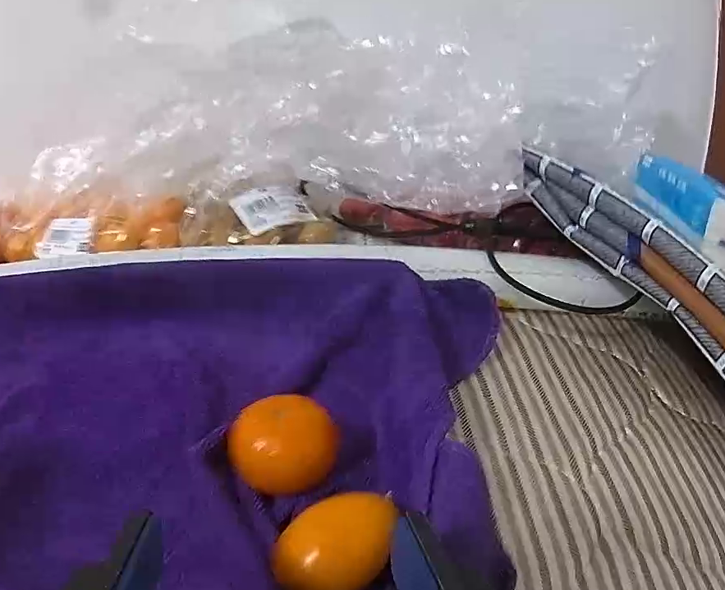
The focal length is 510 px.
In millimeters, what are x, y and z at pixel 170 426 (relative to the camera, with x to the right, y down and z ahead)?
(-85, 57, 207)

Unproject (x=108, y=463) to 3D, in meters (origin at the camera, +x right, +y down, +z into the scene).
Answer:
(-0.108, 0.069, 0.187)

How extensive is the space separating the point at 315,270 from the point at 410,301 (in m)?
0.057

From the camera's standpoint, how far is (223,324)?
10.55 inches

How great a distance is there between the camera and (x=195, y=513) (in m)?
0.170

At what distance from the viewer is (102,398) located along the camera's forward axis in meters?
0.221

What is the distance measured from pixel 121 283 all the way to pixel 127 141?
0.578 ft

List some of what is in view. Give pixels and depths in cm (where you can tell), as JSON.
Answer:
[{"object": "blue box", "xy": [711, 228]}, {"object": "round orange", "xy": [284, 444], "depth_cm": 17.0}, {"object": "striped cover", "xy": [637, 491], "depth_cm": 19.4}, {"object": "oval orange fruit", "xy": [333, 549], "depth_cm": 13.3}]

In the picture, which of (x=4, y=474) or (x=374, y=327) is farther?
(x=374, y=327)

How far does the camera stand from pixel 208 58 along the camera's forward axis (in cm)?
38.3

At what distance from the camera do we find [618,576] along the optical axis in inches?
6.21

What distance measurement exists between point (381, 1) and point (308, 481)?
1.276 feet

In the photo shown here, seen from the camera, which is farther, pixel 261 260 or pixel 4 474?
pixel 261 260

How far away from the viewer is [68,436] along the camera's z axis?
197 millimetres

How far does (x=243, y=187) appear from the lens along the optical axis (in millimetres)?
347

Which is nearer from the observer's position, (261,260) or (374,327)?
(374,327)

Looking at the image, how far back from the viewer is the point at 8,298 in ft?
0.869

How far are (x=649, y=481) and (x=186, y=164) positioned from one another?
0.378 meters
